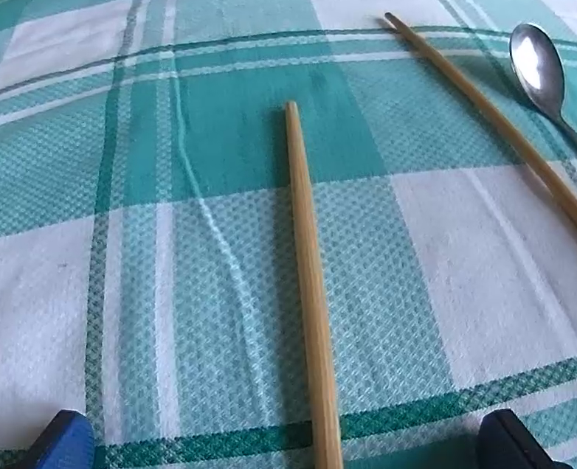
Seen from the camera, the chopstick near <318, 360> lies at a depth of 4.5in.
distance from the surface at <305, 211> to the surface at <325, 361> is roughly 1.9in
The distance between the camera and the surface at <271, 189> comes out to 5.9in.
In camera coordinates, the surface at <95, 251> has a depth of 5.3in.
In this image, the depth of the surface at <448, 434> is roughly 4.1in.
From where the picture was taken, the surface at <325, 361> is about 4.5in away.
Looking through the camera, the surface at <544, 409> is about 4.2in away.
